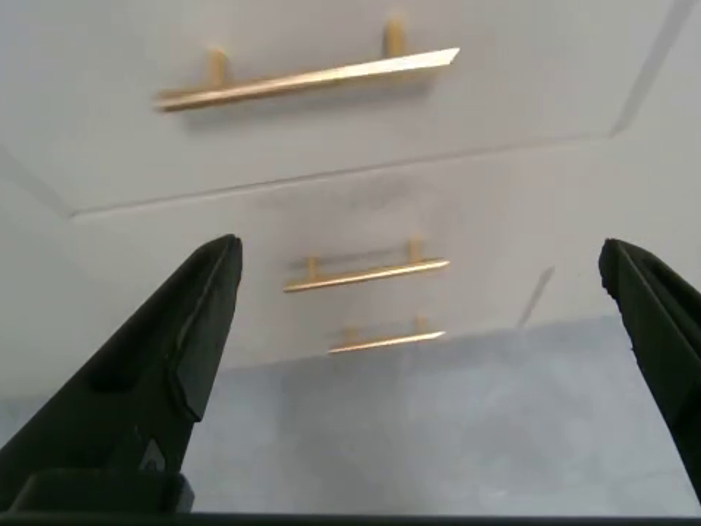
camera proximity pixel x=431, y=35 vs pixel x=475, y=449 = pixel x=431, y=35
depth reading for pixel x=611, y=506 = 69.8 cm
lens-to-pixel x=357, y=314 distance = 56.7 cm
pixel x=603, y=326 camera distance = 82.0 cm
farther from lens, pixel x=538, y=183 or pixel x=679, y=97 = pixel x=538, y=183
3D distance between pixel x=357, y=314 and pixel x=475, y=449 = 37.9 cm
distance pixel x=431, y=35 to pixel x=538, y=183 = 17.2 cm
